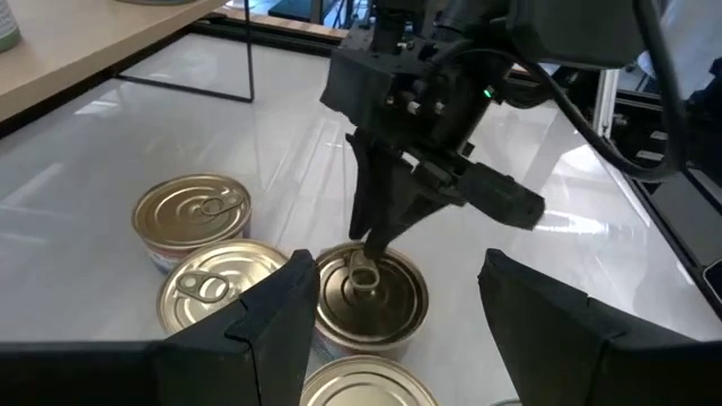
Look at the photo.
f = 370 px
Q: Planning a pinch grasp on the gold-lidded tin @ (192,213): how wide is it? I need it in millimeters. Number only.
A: 83
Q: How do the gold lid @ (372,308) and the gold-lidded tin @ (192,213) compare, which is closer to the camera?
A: gold lid
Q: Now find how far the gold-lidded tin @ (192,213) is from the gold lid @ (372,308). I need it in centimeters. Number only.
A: 15.7
